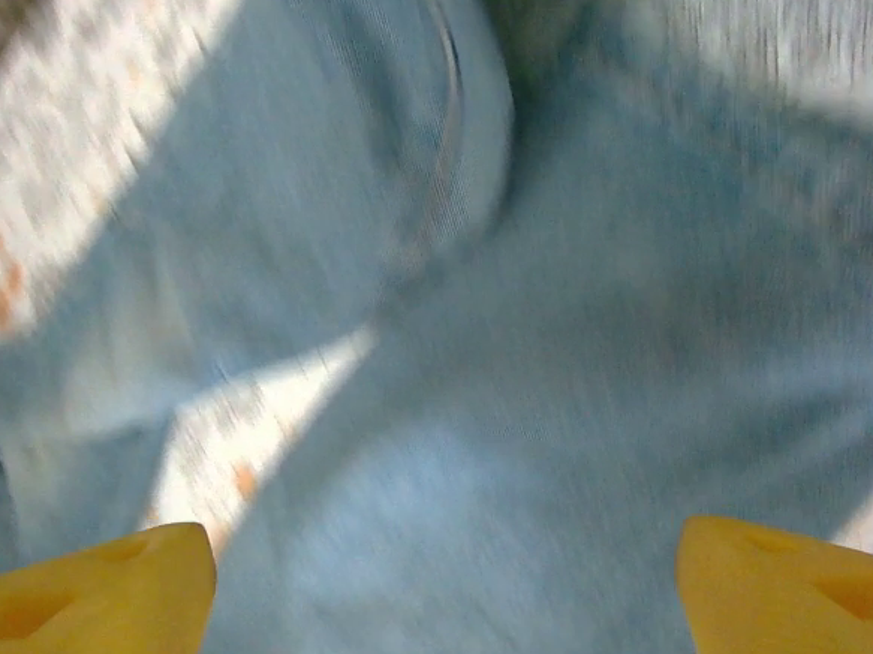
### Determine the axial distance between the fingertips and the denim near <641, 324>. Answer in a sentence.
That'd be 0.101m.

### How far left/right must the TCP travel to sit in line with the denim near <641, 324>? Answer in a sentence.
It's 0.065m right.

